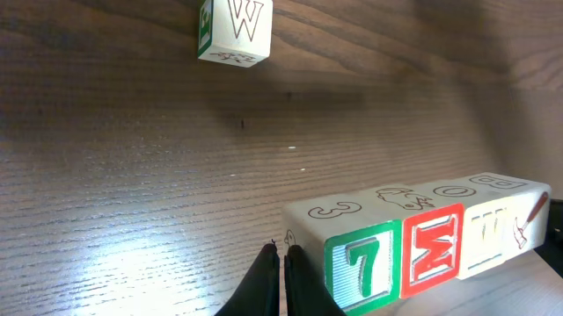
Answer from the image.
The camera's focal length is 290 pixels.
1. Of the spot at pixel column 208, row 280 and the red block seen at column 433, row 247, is the latter farther from the camera?
No
2. Of the spot at pixel column 48, row 219 and the spot at pixel column 223, row 82, is the latter farther from the camera?
Yes
3. Of the spot at pixel column 36, row 250 and the spot at pixel column 310, row 46, is the latter farther from the camera?
Yes
4. Of the spot at pixel column 533, row 191 and the spot at pixel column 296, row 160, is the latter farther from the camera?
Yes
